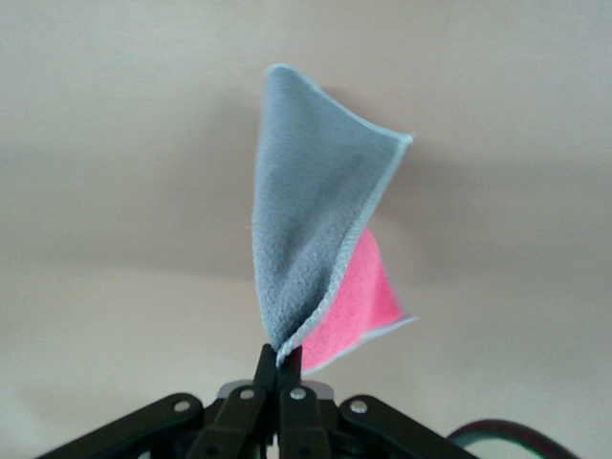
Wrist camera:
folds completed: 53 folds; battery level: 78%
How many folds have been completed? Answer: 53 folds have been completed.
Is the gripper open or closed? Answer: The gripper is closed.
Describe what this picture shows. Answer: A black gripper pinches a small cloth, blue-grey on one side and bright pink on the other, in front of a plain beige background.
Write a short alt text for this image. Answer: A blue-grey and pink cloth pinched in the tips of a black gripper.
Is the towel seen at (319, 206) less than 350 millimeters away from where the picture was taken? Return a boolean. Answer: true
How far away does the spot at (589, 319) sit from the point where this was shot? (Unit: millimetres) Number only. Answer: 469
